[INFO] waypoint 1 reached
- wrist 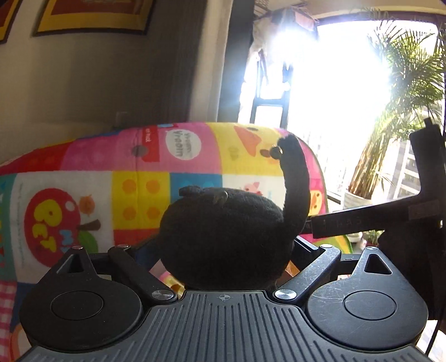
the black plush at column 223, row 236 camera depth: 107 mm
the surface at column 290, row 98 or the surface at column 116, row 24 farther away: The surface at column 290, row 98
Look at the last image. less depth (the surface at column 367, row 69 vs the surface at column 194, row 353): The surface at column 194, row 353
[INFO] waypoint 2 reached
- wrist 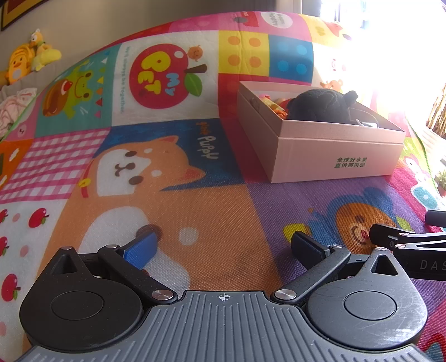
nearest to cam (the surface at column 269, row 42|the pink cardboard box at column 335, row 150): The pink cardboard box at column 335, row 150
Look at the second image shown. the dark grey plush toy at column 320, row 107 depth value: 200 mm
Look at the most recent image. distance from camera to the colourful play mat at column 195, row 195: 195 mm
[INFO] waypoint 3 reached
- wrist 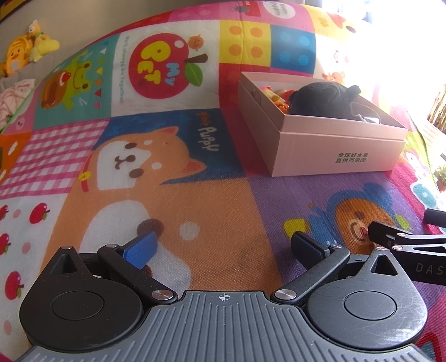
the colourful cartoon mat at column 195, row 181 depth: 204 mm
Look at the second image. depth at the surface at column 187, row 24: 327 mm
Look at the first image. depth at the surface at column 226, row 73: 846 mm
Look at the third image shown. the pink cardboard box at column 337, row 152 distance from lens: 189 mm
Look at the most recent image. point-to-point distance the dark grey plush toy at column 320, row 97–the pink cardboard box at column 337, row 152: 63 mm
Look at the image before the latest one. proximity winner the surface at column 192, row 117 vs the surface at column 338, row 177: The surface at column 338, row 177
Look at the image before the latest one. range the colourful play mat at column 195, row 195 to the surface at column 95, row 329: 160 mm
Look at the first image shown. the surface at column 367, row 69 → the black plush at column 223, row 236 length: 2165 mm
